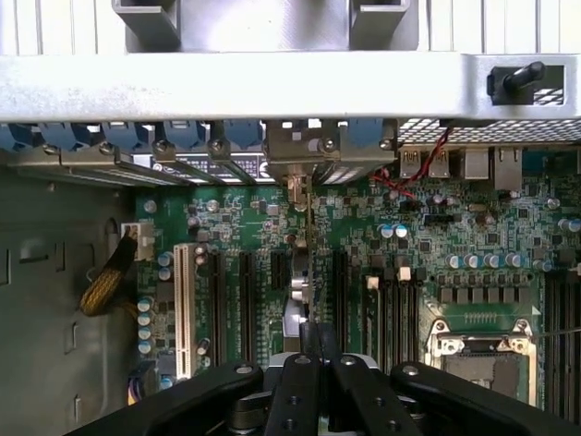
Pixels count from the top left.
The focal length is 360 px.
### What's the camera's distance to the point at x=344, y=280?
approx. 235mm

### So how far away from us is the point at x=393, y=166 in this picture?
approx. 233mm

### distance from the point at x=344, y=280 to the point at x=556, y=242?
approx. 145mm

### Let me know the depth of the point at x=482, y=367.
approx. 240mm

